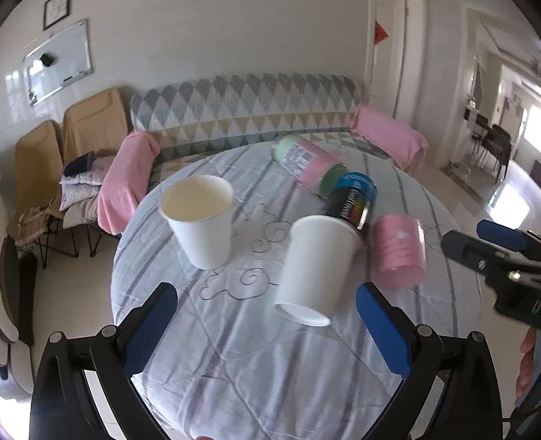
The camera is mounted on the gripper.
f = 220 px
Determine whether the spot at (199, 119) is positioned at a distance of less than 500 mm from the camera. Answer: No
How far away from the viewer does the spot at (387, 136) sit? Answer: 1219 mm
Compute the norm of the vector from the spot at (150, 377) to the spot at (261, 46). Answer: 1632 mm
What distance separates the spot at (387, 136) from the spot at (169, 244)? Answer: 1435 mm
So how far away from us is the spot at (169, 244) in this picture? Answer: 262 mm
